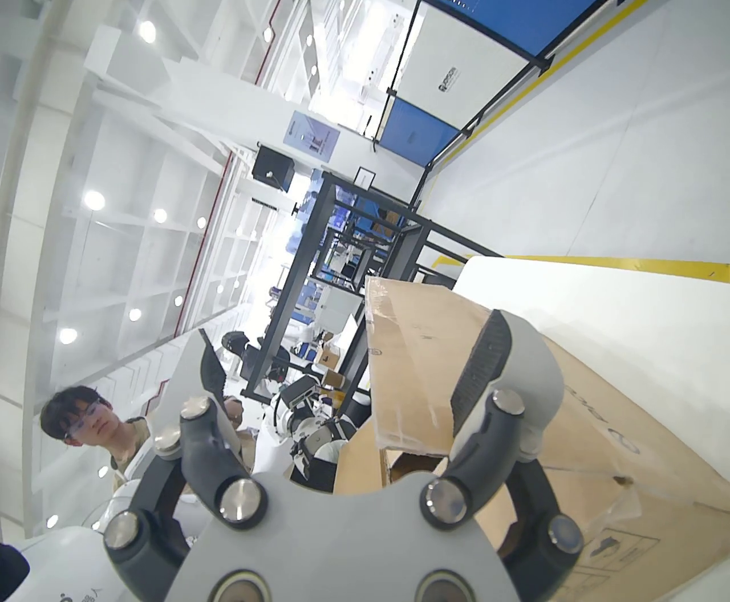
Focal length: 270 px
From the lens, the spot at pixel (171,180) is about four hundred fifteen centimetres away.
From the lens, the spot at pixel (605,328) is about thirty-one centimetres away.
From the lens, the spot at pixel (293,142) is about two hundred ninety-eight centimetres away.
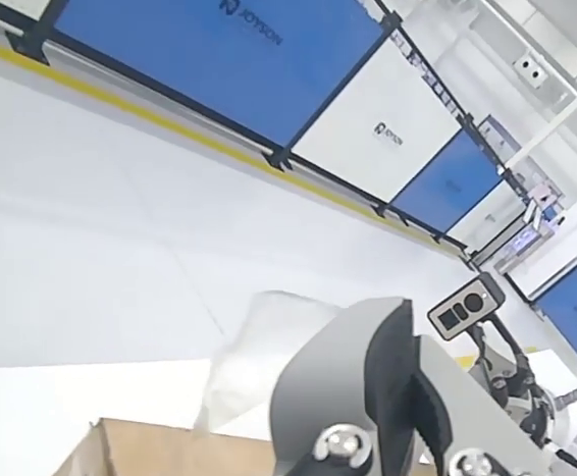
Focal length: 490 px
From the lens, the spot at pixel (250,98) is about three hundred nine centimetres away.
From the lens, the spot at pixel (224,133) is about three hundred thirty-two centimetres away.
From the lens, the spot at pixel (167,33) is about two hundred sixty centimetres away.
